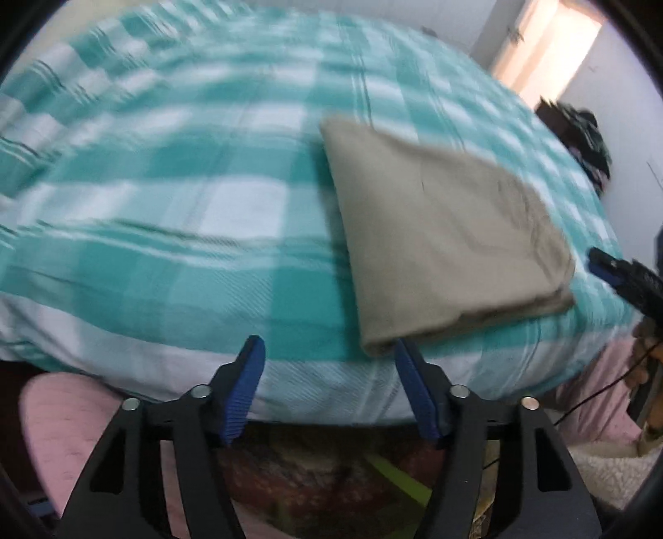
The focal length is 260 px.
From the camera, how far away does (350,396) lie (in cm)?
18.5

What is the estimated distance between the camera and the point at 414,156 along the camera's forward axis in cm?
24.7

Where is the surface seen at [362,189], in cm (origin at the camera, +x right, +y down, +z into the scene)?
(2.9, -7.1, 20.7)

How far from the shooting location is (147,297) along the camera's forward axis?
14.6cm

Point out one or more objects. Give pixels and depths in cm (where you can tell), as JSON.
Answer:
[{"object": "bed", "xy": [187, 216], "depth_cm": 19.8}, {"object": "pink sleeve", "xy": [609, 418]}]

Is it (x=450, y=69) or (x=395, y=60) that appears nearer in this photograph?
(x=395, y=60)

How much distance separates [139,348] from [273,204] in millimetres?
168

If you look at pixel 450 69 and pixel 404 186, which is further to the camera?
pixel 450 69

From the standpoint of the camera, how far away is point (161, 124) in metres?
0.265

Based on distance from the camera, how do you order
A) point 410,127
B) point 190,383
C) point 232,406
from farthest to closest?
point 410,127 → point 190,383 → point 232,406

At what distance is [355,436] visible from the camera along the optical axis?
544mm

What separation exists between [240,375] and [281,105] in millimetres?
376

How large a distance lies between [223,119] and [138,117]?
0.167 metres

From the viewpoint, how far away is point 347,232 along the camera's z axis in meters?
0.206

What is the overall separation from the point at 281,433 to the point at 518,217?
2.064 feet

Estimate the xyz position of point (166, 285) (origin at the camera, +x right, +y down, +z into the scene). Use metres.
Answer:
(-0.114, 0.008, 0.155)

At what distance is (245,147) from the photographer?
0.865ft

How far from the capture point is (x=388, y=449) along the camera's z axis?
1.764ft
